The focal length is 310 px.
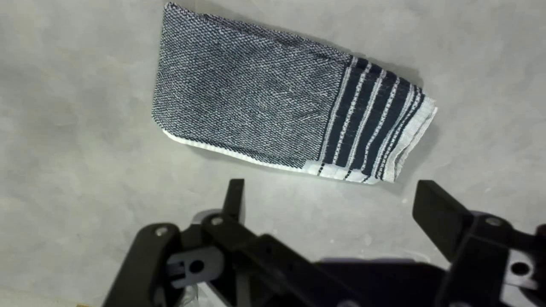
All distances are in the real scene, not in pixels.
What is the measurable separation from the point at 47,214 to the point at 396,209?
551mm

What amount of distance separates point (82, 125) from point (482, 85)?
0.543 meters

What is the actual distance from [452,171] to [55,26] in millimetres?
567

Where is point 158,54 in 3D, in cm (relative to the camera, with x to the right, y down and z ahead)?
(-14.6, -12.7, 39.8)

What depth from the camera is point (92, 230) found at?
0.508 metres

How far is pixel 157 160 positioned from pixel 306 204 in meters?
0.233

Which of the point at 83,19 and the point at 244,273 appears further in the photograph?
the point at 83,19

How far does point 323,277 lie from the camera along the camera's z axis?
0.078 metres

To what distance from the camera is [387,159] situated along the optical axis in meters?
0.408

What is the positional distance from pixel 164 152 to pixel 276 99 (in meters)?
0.187

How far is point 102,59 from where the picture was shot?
0.401 metres

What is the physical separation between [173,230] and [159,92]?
313 millimetres

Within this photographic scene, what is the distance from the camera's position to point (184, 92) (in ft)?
1.202

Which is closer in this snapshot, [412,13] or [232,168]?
[412,13]

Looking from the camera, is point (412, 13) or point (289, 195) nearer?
point (412, 13)

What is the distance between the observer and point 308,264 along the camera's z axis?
3.33 inches

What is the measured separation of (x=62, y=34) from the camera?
390mm

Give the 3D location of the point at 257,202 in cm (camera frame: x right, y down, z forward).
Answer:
(-2.4, 7.3, 48.3)

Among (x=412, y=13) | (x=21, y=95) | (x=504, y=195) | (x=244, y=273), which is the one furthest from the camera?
(x=504, y=195)

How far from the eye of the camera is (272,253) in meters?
0.090

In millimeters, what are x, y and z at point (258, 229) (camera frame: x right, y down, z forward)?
(-23, 120, 504)

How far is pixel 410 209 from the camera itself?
0.486 metres

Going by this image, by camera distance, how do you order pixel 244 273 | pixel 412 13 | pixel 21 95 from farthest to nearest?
pixel 21 95, pixel 412 13, pixel 244 273
